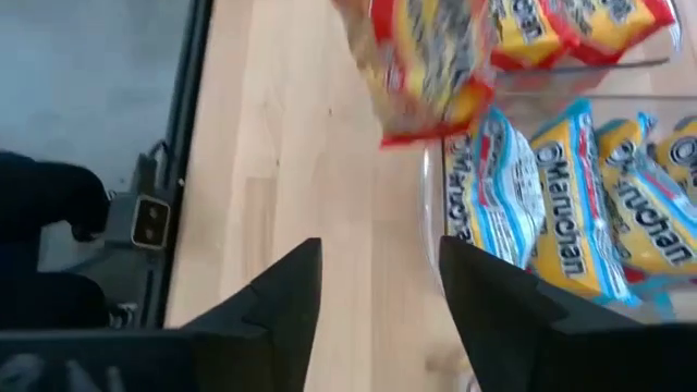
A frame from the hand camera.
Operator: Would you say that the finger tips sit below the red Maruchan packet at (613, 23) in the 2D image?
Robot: yes
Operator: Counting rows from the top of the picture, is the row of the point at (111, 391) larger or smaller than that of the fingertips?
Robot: larger
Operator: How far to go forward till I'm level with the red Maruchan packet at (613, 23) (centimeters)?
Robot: 21.0 centimeters
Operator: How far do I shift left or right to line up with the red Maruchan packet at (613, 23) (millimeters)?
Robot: right by 198 millimeters
